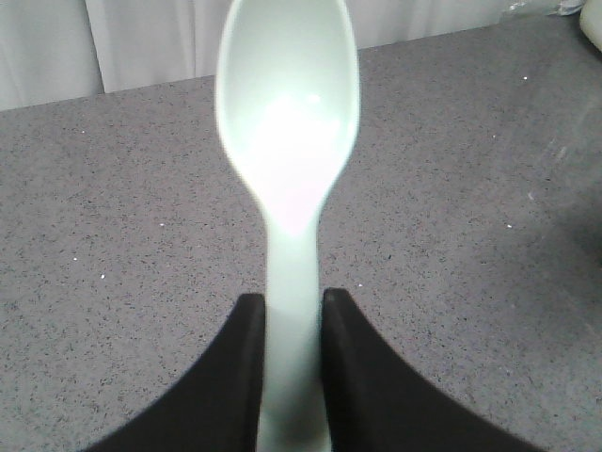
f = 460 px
What depth would a depth sensor at the camera report for the spoon at column 287, row 123 (inches)?
Answer:
Roughly 5.8 in.
Please report the distance between the lens and the speckled grey worktop at column 113, row 236. Report lengths in inches.
Answer:
The camera is 20.0 in from the speckled grey worktop at column 113, row 236.
whats closer to the camera the spot at pixel column 105, row 421 or the spot at pixel column 51, row 121
Answer:
I'd say the spot at pixel column 105, row 421.
The spot at pixel column 116, row 409 or the spot at pixel column 506, row 134: which one is nearer the camera?
Answer:
I'd say the spot at pixel column 116, row 409.
